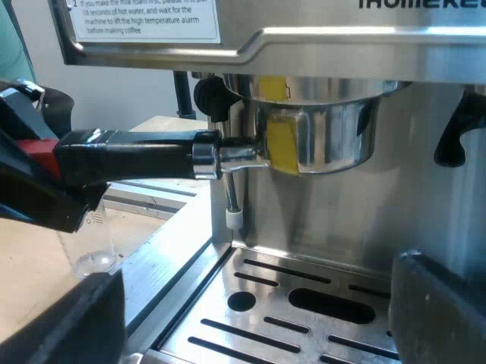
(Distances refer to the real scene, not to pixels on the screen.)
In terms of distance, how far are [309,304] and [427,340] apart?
0.212 m

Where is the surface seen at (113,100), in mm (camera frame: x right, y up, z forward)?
(-402, 266, 1373)

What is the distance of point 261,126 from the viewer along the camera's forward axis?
0.718ft

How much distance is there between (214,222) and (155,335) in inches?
4.27

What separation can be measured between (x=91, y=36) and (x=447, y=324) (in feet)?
0.567

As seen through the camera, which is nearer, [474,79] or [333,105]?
[474,79]

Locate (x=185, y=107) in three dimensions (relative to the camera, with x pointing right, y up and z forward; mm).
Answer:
(-137, 177, 990)

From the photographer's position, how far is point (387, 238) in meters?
0.308

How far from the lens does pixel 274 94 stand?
189 mm

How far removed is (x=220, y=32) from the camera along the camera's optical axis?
0.169m

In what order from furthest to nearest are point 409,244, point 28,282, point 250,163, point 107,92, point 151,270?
point 107,92
point 28,282
point 151,270
point 409,244
point 250,163

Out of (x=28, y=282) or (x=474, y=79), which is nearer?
(x=474, y=79)

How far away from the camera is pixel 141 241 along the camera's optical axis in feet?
1.596

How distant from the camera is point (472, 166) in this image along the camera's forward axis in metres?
0.264

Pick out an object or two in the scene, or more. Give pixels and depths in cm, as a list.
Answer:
- handle (129, 158): 23.4 cm
- machine (326, 46): 15.5 cm

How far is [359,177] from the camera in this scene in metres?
0.297

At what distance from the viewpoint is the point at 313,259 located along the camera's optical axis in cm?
33.9

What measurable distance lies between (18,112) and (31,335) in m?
0.213
